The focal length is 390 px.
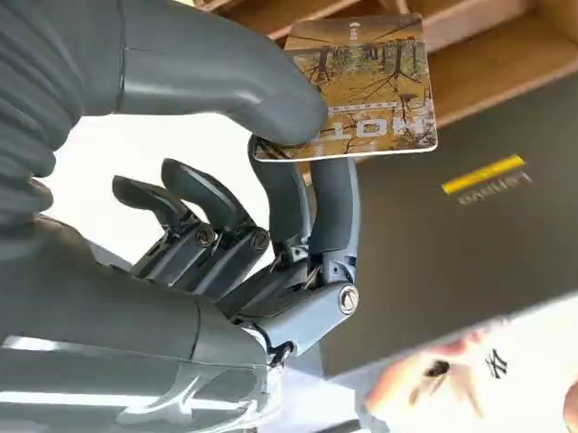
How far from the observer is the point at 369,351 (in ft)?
0.904

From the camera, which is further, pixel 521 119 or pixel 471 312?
pixel 521 119

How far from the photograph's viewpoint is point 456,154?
387mm

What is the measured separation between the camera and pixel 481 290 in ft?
0.876

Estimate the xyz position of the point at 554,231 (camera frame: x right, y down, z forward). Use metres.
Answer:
(0.196, 0.011, 0.272)

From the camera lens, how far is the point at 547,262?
0.844ft

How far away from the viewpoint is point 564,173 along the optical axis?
305mm

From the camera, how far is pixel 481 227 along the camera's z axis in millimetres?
306

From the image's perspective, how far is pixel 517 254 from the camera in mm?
273

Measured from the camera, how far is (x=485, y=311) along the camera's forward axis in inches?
10.00

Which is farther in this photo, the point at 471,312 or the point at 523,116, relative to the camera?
the point at 523,116

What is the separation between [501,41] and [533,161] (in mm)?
127

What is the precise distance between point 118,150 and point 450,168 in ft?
1.062

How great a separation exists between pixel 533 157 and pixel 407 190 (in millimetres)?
116

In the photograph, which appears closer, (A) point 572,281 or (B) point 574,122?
(A) point 572,281

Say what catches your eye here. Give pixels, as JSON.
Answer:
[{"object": "card", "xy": [362, 85]}]

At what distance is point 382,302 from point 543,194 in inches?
6.25

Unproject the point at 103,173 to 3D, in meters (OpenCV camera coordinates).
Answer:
(-0.185, -0.043, 0.408)
